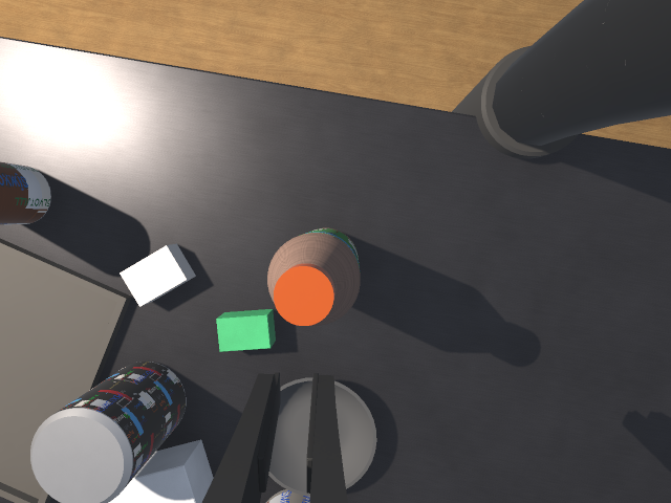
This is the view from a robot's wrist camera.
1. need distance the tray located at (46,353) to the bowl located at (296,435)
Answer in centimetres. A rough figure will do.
25 centimetres
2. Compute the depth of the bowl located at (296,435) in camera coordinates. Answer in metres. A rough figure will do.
0.42 metres
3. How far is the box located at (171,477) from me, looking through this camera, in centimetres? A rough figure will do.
38 centimetres
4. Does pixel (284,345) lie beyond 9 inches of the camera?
yes
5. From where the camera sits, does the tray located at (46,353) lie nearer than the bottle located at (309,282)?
no
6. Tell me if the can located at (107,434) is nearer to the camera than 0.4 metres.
yes
